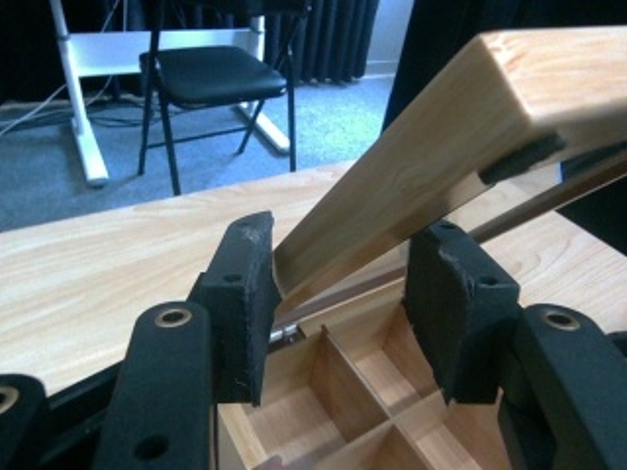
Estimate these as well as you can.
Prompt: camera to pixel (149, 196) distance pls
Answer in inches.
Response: 56.1 inches

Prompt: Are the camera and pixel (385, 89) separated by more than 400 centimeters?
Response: no

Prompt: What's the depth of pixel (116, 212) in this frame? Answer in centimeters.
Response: 44.0 centimeters

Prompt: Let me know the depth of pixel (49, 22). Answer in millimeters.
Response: 1646 millimeters

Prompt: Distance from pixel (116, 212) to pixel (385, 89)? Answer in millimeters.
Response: 2302 millimeters

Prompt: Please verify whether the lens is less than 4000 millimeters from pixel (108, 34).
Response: yes

